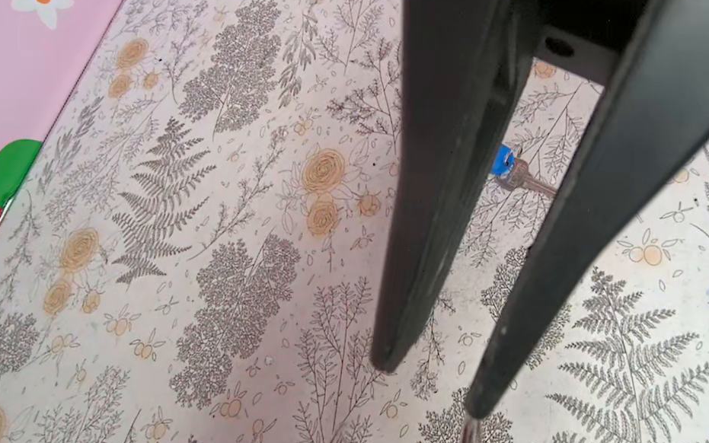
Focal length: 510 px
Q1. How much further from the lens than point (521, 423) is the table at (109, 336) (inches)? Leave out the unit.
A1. 6.6

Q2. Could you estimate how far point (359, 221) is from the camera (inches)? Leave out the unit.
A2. 15.9

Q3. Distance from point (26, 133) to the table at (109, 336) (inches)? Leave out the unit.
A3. 11.3

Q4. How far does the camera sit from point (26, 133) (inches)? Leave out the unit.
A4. 24.9

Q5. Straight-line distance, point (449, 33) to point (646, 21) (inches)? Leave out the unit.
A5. 1.1

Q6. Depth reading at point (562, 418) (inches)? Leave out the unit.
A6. 11.3

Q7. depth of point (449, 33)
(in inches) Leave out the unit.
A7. 2.9

